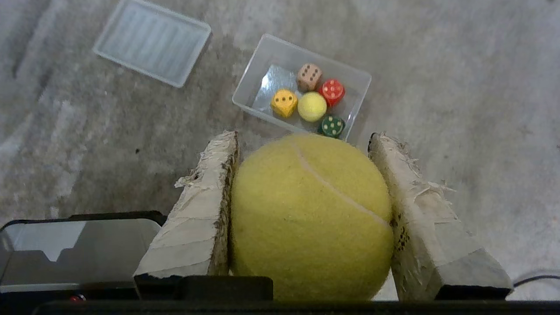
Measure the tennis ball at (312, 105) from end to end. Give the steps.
Actual size ≈ 6.4 cm
Edge pixels: (301, 117), (322, 96)
Apparent size = sqrt((322 - 301)^2 + (117 - 96)^2) = 30 px
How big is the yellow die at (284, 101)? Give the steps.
Actual size ≈ 5.8 cm
Edge pixels: (277, 114), (291, 91)
Apparent size = sqrt((291 - 277)^2 + (114 - 91)^2) = 27 px
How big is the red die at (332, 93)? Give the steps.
Actual size ≈ 5.2 cm
Edge pixels: (323, 83), (339, 100)
Apparent size = sqrt((339 - 323)^2 + (100 - 83)^2) = 23 px
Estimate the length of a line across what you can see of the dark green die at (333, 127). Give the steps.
Actual size ≈ 4.8 cm
Edge pixels: (321, 121), (341, 131)
Apparent size = sqrt((341 - 321)^2 + (131 - 121)^2) = 22 px
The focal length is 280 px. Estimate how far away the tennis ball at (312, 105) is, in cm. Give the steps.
Depth = focal length * actual size / apparent size = 280 * 6.4 / 30 = 59.7 cm
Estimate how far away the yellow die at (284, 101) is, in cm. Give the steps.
Depth = focal length * actual size / apparent size = 280 * 5.8 / 27 = 60.1 cm
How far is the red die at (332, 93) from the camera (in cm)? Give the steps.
Depth = focal length * actual size / apparent size = 280 * 5.2 / 23 = 63.3 cm
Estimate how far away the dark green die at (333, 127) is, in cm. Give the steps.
Depth = focal length * actual size / apparent size = 280 * 4.8 / 22 = 61.1 cm
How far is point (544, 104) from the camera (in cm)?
65.9
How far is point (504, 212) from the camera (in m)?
0.627
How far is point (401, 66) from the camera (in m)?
0.681
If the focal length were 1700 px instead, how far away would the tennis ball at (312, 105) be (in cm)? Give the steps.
Depth = focal length * actual size / apparent size = 1700 * 6.4 / 30 = 362.7 cm
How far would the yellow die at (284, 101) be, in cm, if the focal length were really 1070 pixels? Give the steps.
Depth = focal length * actual size / apparent size = 1070 * 5.8 / 27 = 229.9 cm
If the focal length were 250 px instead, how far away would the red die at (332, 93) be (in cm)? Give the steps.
Depth = focal length * actual size / apparent size = 250 * 5.2 / 23 = 56.5 cm
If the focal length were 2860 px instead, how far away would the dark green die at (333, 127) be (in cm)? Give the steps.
Depth = focal length * actual size / apparent size = 2860 * 4.8 / 22 = 624.0 cm
